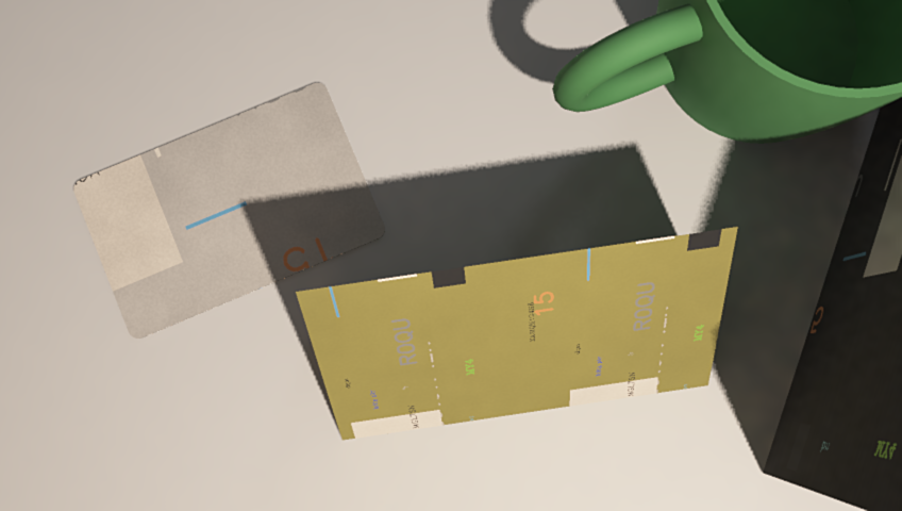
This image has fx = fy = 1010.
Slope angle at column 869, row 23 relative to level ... 82 deg
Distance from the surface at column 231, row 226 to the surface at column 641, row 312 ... 13.0 centimeters
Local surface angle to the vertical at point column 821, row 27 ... 90 deg
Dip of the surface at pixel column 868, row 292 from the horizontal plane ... 90 deg
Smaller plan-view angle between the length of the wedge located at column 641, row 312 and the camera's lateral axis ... 8 deg
